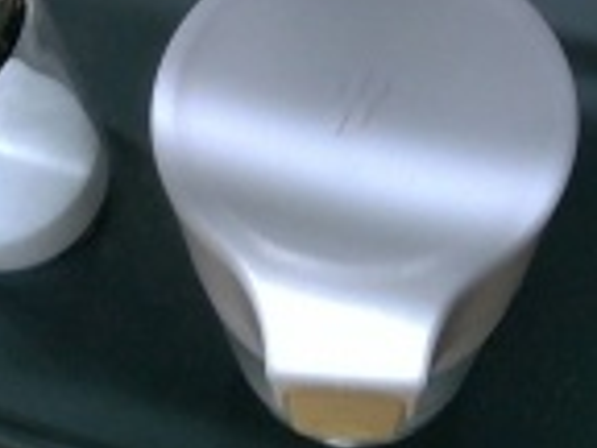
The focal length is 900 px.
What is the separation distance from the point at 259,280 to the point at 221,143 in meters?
0.020

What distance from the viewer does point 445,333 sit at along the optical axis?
116 mm

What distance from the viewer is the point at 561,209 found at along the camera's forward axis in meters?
0.256

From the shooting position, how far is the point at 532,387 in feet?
0.785

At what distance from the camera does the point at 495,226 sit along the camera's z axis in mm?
117

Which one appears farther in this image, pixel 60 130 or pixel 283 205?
pixel 60 130

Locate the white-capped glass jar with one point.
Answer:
(358, 180)

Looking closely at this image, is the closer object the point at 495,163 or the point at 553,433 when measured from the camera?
the point at 495,163

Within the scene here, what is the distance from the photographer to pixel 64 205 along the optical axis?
0.767ft

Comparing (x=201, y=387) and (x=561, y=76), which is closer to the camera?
(x=561, y=76)

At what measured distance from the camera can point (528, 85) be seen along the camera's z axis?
0.408 ft

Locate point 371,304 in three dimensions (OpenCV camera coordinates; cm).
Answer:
(0.9, 1.0, 11.3)

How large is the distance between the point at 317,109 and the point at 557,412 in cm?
14.3

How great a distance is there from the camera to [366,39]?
0.129 m

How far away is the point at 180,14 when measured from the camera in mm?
284

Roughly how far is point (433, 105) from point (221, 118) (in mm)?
29

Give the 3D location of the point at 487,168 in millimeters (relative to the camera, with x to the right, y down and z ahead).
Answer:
(25, -8, 120)
